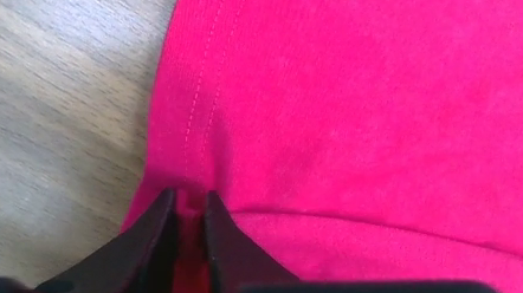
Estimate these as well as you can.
Does the extended centerline of the gripper come within 50 mm of the red cloth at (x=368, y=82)? Write 1 for yes and 0 for no.

0

Measured only along the gripper's pointing direction, how far away from the fingertips is the red cloth?

approximately 35 mm

